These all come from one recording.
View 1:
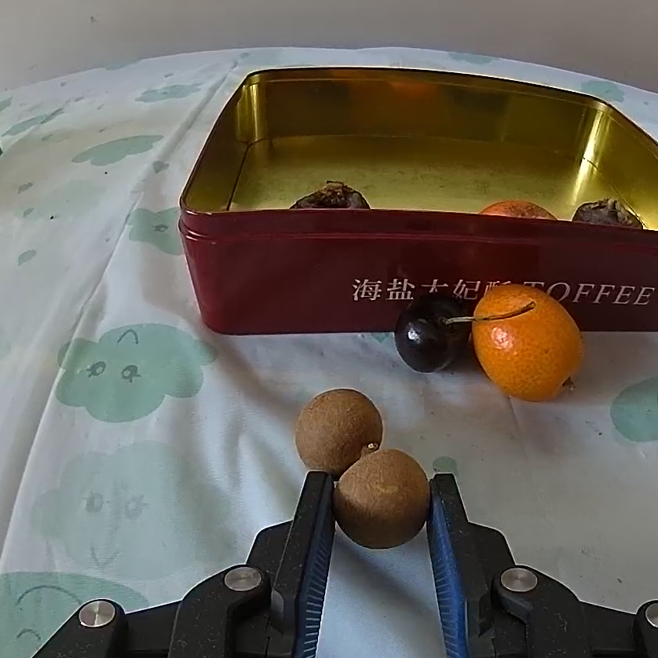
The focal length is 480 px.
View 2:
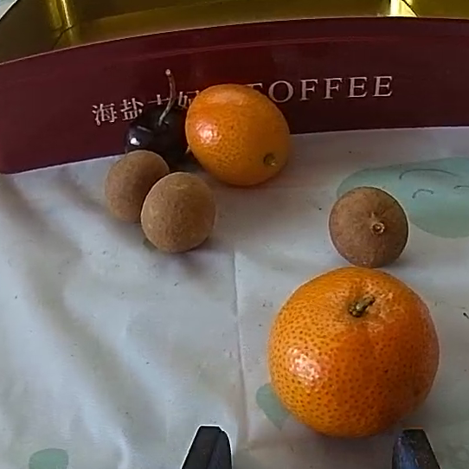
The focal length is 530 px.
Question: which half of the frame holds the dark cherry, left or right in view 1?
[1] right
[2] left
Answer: 1

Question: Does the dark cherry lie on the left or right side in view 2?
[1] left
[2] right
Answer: 1

